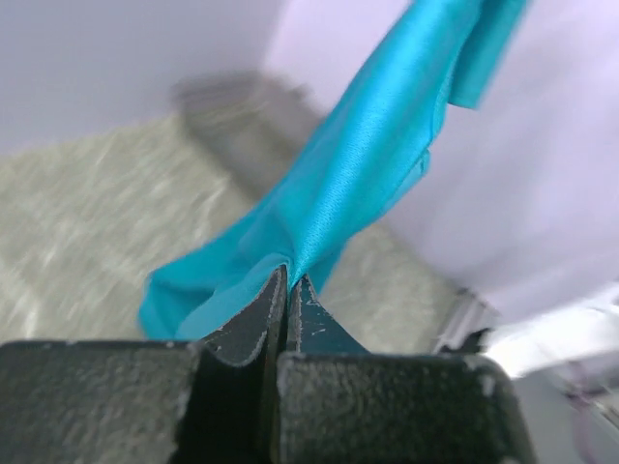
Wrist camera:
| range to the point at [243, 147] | 0.841m. |
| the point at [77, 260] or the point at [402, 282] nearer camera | The point at [77, 260]. |
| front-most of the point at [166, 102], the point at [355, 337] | The point at [355, 337]. |
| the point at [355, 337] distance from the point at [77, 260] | 0.447m. |
